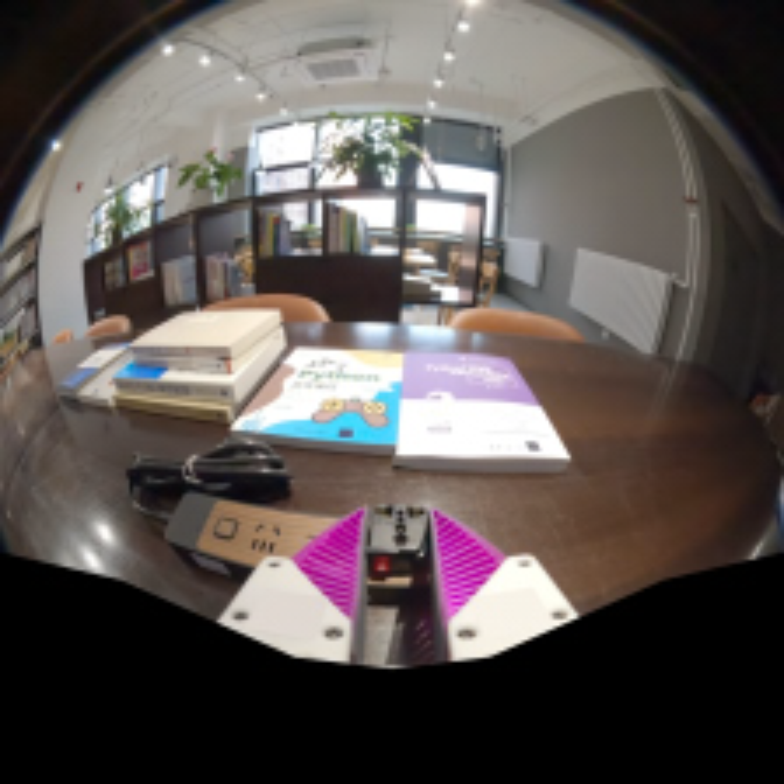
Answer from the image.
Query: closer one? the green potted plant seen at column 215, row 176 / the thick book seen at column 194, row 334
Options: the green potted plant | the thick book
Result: the thick book
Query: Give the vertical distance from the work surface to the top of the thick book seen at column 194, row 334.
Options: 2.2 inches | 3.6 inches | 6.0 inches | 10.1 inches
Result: 3.6 inches
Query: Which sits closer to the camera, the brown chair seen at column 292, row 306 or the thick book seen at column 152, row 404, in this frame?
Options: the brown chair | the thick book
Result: the thick book
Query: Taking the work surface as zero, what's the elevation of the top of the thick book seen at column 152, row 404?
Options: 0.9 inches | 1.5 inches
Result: 0.9 inches
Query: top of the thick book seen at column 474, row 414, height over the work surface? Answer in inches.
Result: 0.7 inches
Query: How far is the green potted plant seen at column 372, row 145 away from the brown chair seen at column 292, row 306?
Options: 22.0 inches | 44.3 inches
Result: 44.3 inches
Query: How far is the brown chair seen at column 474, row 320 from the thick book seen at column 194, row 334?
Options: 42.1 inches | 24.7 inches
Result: 24.7 inches
